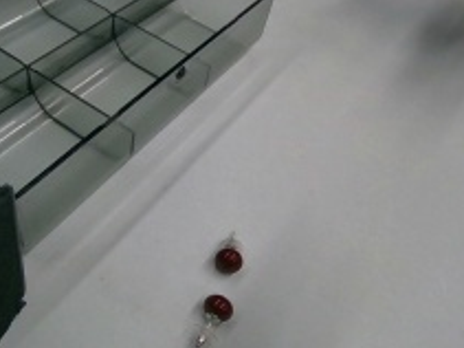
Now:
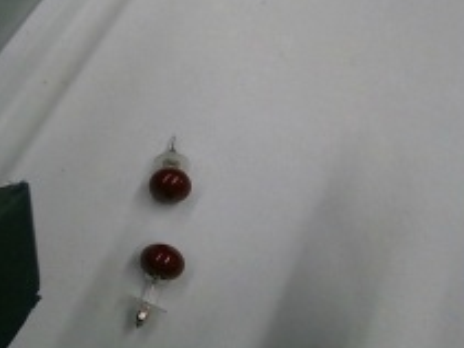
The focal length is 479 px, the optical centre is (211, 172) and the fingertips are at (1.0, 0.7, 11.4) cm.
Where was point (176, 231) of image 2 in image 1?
[230, 290]
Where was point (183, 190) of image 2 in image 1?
[237, 264]
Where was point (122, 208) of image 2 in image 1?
[193, 271]
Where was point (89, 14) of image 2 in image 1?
[186, 147]
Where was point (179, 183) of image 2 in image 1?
[235, 259]
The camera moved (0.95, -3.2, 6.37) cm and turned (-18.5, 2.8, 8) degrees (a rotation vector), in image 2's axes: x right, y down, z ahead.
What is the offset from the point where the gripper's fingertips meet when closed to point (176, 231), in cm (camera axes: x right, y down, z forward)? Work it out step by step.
Same point in image 1: (230, 290)
Lens distortion: small
Corrected for the turn = (230, 290) rotated by (18.5, -2.8, -8) degrees = (211, 131)
Parallax in y = 131 - 231 = -100 px
Pixels from centre = 131 - 172 = -41 px
Depth = (focal length * move down - pixels from centre * move ahead) / parallax = (479 * (-3.2) - (-41) * 6.37) / (-100) = (-1532.8 - (-261.17)) / (-100) = -1271.63 / (-100) = 12.7 cm
Right of the camera = (x - centre x) * depth / focal length = (176 - 211) * 12.7 / 479 = -0.9 cm
Down from the camera = (y - centre y) * depth / focal length = (231 - 172) * 12.7 / 479 = 1.6 cm
Offset = (right, down, depth) - fingertips = (-0.9, 1.6, 12.7) - (1.0, 0.7, 11.4) = (-1.9, 0.9, 1.3) cm
Between the fingers? maybe
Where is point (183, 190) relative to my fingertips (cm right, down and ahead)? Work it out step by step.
Same point in image 1: (237, 264)
Lens distortion: small
Corrected for the turn = (237, 264) rotated by (18.5, -2.8, -8) degrees = (215, 105)
Parallax in y = 105 - 190 = -85 px
Pixels from centre = 105 - 172 = -67 px
Depth = (focal length * move down - pixels from centre * move ahead) / parallax = (479 * (-3.2) - (-67) * 6.37) / (-85) = (-1532.8 - (-426.79)) / (-85) = -1106.01 / (-85) = 13.0 cm
Right of the camera = (x - centre x) * depth / focal length = (183 - 211) * 13.0 / 479 = -0.8 cm
Down from the camera = (y - centre y) * depth / focal length = (190 - 172) * 13.0 / 479 = 0.5 cm
Offset = (right, down, depth) - fingertips = (-0.8, 0.5, 13.0) - (1.0, 0.7, 11.4) = (-1.8, -0.2, 1.6) cm
Between the fingers? no
